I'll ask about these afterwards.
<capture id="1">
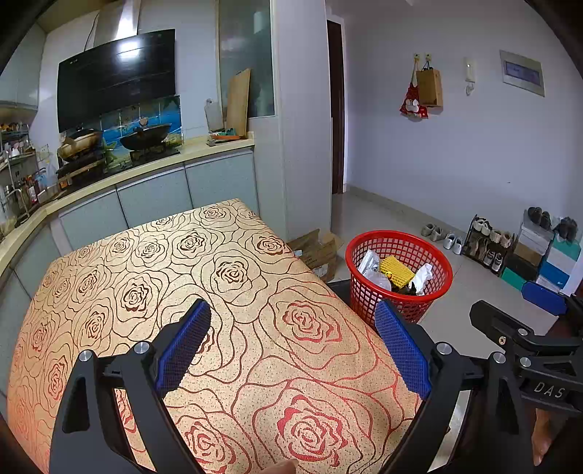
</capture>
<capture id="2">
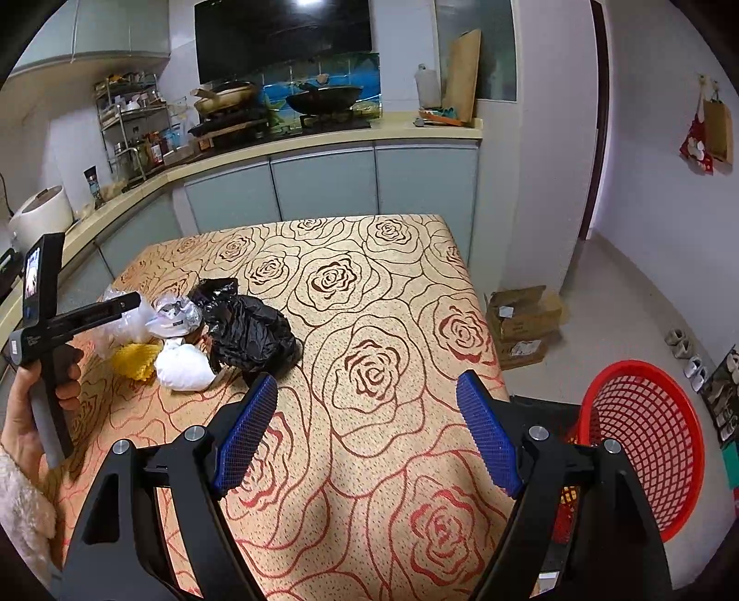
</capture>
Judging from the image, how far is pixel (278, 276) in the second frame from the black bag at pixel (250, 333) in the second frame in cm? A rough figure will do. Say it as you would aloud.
sixteen centimetres
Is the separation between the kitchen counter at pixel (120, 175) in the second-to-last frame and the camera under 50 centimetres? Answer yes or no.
no
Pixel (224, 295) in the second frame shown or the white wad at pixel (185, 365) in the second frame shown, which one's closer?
the white wad at pixel (185, 365) in the second frame shown
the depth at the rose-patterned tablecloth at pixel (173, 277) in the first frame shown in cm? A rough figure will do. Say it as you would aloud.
thirty-four centimetres
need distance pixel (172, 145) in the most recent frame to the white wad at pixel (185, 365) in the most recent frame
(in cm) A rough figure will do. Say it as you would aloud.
one hundred forty-three centimetres
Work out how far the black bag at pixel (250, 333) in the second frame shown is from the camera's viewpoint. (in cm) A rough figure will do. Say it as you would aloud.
twenty-one centimetres
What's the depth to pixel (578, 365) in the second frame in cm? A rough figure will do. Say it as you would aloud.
ninety-three centimetres
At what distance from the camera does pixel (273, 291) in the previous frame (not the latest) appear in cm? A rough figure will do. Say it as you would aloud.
thirty-one centimetres
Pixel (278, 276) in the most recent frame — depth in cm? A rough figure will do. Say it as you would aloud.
thirty-six centimetres
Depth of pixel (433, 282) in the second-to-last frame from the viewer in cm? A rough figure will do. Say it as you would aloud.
thirty-eight centimetres
